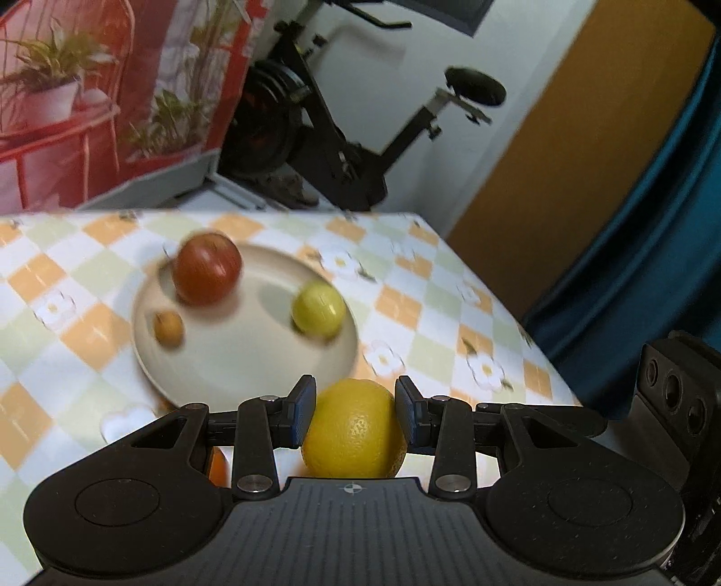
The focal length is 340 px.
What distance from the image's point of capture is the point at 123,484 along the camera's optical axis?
0.050 meters

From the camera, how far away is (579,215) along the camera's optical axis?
0.673 meters

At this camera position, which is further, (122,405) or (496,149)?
(496,149)

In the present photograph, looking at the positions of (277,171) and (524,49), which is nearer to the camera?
(524,49)

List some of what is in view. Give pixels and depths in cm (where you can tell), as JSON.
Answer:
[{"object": "beige plate", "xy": [235, 361], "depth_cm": 26.0}, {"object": "large yellow lemon", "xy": [354, 431], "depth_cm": 14.2}, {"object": "small brown fruit", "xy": [168, 328], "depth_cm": 23.2}, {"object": "table", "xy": [451, 316], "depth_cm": 42.5}, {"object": "exercise bike", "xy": [339, 138], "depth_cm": 94.3}, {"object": "blue curtain", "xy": [654, 235]}]

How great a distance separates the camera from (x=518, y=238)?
775mm

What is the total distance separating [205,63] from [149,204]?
0.493 meters

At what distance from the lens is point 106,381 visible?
200mm

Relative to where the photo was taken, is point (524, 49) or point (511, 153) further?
point (524, 49)

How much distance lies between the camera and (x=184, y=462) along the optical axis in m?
0.062

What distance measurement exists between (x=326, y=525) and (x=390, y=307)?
0.346 m

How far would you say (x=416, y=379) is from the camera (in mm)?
327

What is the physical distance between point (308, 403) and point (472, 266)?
0.829m

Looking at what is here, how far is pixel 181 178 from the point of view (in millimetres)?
1038

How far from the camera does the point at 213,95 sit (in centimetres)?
87.9

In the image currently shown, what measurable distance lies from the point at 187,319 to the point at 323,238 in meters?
0.228

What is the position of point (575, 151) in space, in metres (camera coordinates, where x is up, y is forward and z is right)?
(0.356, 0.596, 0.512)

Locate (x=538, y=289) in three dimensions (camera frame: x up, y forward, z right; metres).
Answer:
(0.042, 0.826, 0.505)
